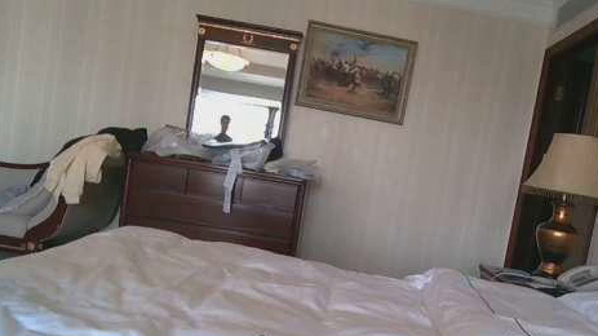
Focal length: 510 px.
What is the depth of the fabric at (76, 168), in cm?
298.4
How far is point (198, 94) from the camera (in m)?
3.653
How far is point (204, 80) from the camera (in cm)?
364.6
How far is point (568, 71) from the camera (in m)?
3.661
